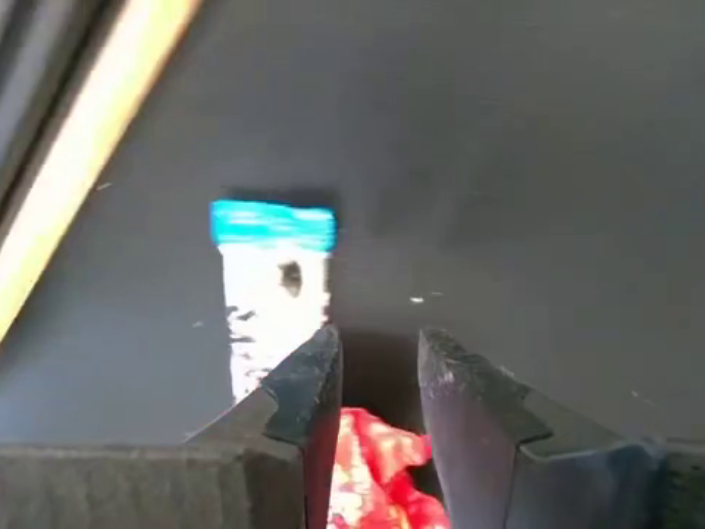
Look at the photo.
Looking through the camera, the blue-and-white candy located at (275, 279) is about 14 centimeters away.
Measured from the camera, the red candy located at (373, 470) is 14 centimeters away.
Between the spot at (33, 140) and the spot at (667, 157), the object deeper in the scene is the spot at (33, 140).
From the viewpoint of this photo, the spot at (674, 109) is 11 centimeters away.
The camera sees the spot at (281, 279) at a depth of 14 centimeters.
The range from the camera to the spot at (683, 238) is 12 centimeters.
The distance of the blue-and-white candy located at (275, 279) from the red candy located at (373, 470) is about 6 centimeters.
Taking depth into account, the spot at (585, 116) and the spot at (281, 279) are 9 centimeters apart.
